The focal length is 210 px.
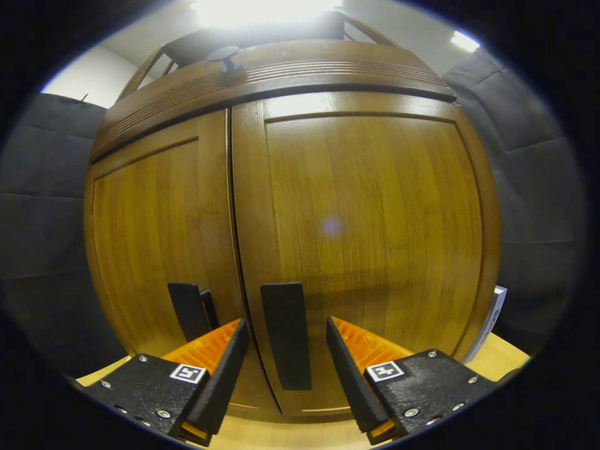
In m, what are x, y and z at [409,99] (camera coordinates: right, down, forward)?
(0.120, -0.153, 0.151)

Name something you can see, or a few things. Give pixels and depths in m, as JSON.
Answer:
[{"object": "shoe cabinet", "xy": [285, 219], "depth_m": 0.163}]

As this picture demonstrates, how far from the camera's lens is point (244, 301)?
0.541ft

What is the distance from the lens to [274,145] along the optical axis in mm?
161

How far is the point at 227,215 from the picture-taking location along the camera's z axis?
16.5 centimetres

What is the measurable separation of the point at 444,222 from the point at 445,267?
5.0cm

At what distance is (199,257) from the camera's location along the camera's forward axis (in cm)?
16.8

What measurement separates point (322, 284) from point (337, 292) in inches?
0.64

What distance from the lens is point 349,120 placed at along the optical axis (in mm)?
156

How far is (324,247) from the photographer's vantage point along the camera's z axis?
16.2cm

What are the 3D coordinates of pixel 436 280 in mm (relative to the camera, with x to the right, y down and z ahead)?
(134, 59, 156)

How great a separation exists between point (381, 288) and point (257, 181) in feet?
0.494

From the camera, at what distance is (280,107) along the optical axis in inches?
6.26

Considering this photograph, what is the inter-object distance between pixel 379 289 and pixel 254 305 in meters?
0.113

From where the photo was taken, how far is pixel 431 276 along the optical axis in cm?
15.6
